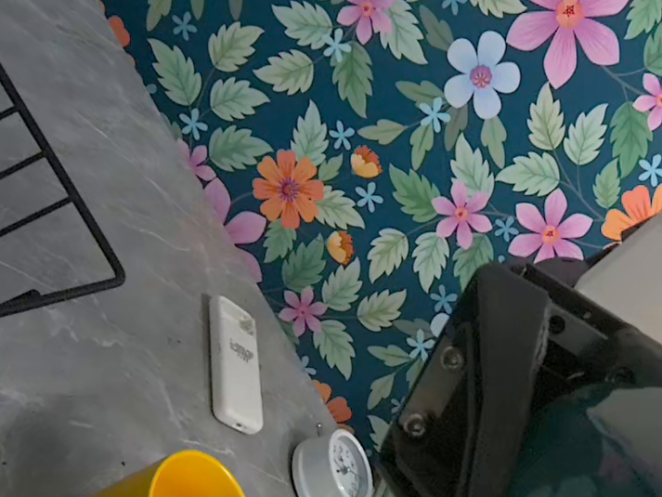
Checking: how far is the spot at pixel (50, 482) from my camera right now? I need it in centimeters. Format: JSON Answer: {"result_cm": 42.5}
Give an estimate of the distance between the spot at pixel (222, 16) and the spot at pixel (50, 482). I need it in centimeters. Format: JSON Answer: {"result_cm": 55.4}
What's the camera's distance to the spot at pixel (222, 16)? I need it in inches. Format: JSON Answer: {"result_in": 32.3}
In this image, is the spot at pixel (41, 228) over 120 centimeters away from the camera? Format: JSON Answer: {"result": false}
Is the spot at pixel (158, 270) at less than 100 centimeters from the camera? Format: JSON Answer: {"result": true}
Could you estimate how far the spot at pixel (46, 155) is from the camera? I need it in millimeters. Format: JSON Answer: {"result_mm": 396}
